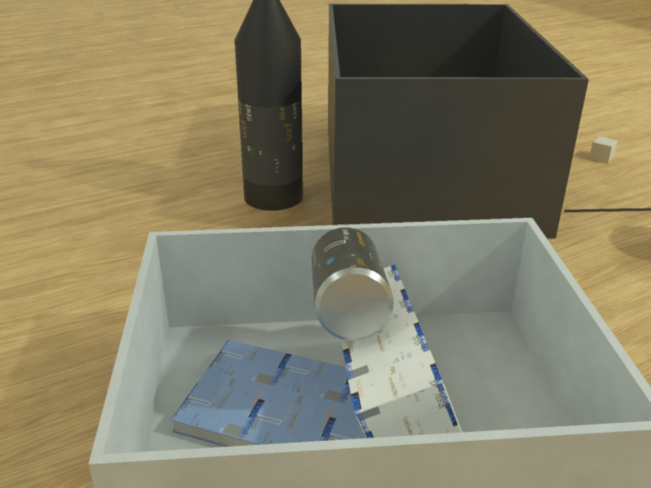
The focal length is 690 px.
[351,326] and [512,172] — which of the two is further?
[512,172]

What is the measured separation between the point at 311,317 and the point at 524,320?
232 millimetres

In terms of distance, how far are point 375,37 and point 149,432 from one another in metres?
0.802

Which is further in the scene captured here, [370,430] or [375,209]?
[375,209]

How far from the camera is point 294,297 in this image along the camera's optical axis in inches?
29.66

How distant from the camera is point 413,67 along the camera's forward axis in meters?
1.209

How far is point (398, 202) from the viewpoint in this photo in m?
0.902

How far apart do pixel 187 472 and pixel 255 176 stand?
1.866 feet

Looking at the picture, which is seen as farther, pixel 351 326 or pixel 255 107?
pixel 255 107

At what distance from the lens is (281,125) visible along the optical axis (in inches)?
36.72

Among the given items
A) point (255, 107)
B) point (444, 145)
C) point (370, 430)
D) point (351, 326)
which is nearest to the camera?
point (370, 430)

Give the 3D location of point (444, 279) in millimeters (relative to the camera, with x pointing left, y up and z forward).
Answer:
(-130, -39, 758)

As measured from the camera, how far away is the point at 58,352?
72.7 centimetres

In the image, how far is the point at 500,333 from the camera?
0.754 metres

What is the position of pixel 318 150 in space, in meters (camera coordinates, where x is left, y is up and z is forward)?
(0.012, 0.159, 1.180)

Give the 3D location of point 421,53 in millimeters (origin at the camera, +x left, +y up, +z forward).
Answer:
(-166, 329, 1196)

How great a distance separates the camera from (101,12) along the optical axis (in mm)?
2029

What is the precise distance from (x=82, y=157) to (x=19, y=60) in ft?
2.055

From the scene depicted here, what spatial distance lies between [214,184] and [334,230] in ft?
1.459

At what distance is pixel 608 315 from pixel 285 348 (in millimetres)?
369

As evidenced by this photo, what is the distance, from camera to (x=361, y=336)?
1.911ft

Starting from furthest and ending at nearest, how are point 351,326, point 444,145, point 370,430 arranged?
point 444,145 > point 351,326 > point 370,430

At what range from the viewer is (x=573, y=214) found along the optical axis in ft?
3.257
